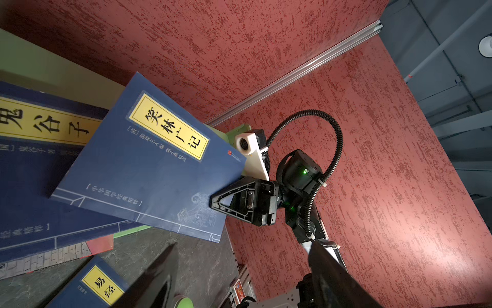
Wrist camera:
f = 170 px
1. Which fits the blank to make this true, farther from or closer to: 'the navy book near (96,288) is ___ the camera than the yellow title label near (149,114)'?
Farther from
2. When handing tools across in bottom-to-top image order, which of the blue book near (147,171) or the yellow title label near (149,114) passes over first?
The blue book
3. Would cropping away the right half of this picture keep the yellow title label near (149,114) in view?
Yes
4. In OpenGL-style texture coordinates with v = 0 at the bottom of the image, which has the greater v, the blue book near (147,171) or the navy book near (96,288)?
The blue book
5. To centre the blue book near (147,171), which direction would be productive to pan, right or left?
Left
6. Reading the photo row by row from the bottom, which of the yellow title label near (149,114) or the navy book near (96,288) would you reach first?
The navy book
